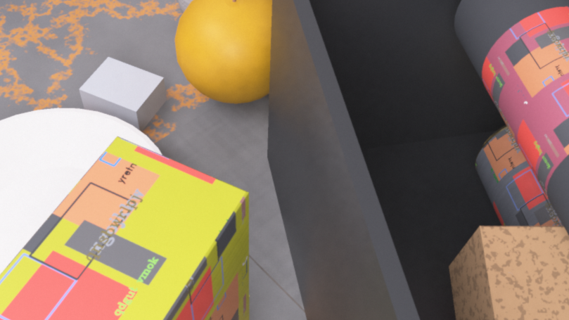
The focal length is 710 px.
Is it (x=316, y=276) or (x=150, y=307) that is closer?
(x=150, y=307)

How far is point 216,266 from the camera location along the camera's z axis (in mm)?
260

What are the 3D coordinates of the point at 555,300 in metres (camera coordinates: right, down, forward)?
(0.116, 0.060, 0.301)

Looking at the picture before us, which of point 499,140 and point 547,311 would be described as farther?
point 499,140

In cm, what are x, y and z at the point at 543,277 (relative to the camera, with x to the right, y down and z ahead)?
(11.2, 5.1, 30.6)

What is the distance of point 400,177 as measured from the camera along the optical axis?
46.8cm

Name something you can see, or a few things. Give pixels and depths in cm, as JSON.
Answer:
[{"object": "block", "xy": [124, 93], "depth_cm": 48.3}]

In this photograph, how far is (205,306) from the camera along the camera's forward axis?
0.267 metres

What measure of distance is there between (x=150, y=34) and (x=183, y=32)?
0.097 m

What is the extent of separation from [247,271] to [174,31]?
29.9cm

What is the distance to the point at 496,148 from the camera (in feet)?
1.384

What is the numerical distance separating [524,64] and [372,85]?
12.5 centimetres

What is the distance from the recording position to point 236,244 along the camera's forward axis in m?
0.274

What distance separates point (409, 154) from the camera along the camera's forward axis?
1.578 feet

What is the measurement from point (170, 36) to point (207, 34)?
0.354 ft

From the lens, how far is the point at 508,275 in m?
0.305

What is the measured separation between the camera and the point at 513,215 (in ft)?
1.325
